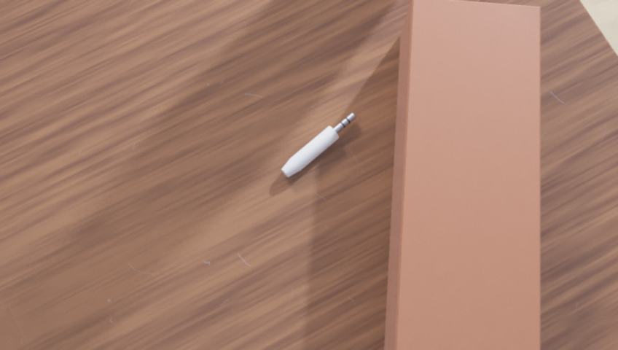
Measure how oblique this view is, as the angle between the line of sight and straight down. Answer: 14°
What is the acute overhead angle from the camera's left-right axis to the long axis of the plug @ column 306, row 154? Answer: 41°
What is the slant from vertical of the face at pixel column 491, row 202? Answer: 90°
